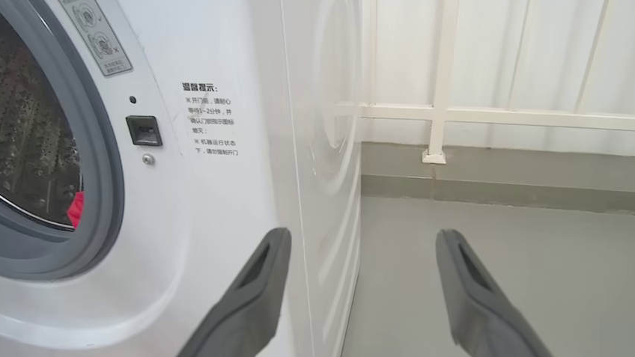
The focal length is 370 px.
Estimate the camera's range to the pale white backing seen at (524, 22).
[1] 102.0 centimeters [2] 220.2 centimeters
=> 1
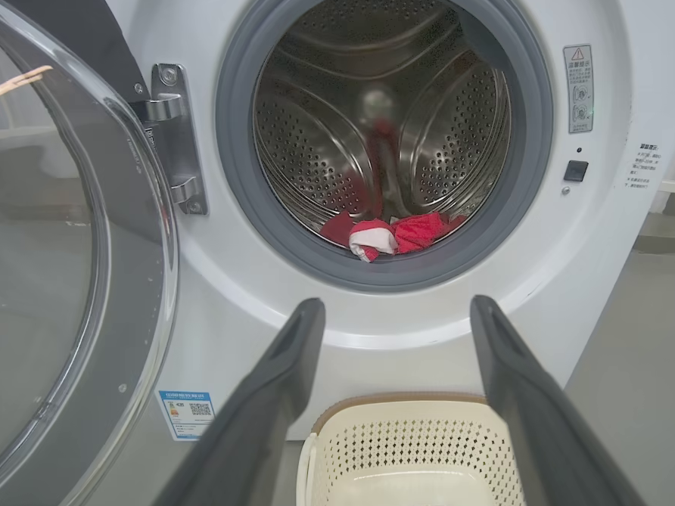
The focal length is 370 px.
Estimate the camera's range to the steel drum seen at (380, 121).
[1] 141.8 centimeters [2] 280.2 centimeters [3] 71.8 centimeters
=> 3
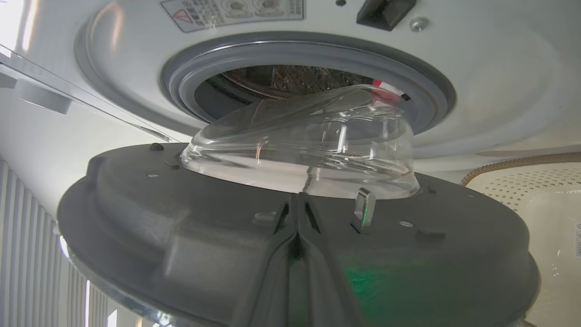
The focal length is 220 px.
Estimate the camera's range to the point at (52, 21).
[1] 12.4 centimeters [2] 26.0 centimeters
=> 1
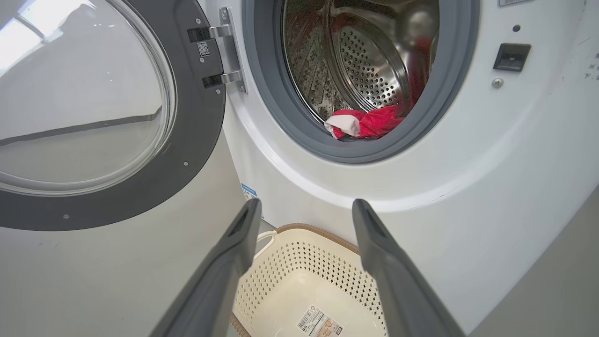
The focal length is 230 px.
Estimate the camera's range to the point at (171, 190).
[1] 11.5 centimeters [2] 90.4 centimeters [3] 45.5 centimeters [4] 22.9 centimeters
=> 3
